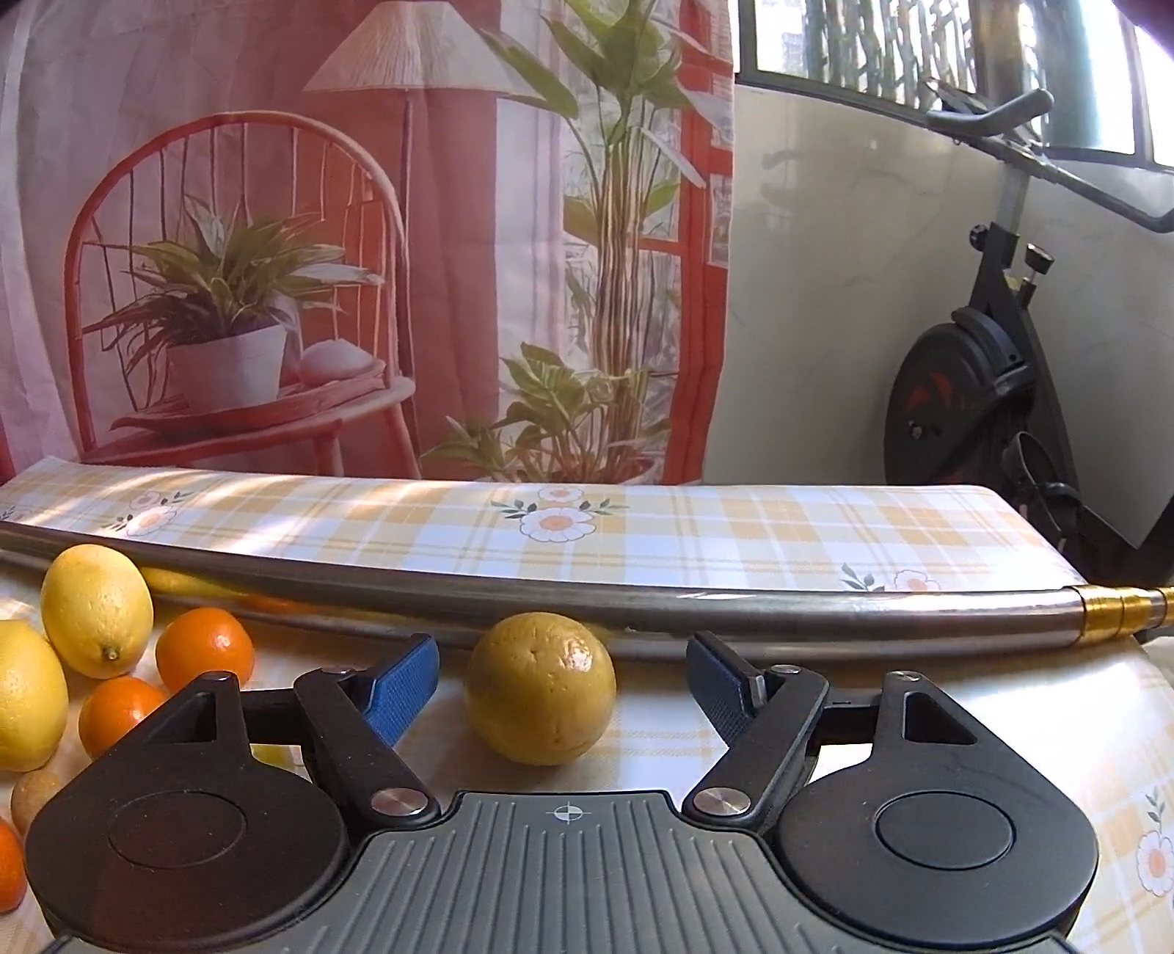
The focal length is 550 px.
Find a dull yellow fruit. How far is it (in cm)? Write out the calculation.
Location: (541, 687)
Edge pixels: (464, 689), (617, 689)
Span in the image = 617 - 464 = 153 px
True span ≈ 4.4 cm
Distance from the camera = focal length × true span / span in the image = 550 × 4.4 / 153 = 15.8 cm
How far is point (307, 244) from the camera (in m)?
0.496
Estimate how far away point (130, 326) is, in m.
0.432
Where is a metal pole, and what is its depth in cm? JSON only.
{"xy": [661, 613], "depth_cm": 18.7}
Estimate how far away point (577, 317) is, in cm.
70.2
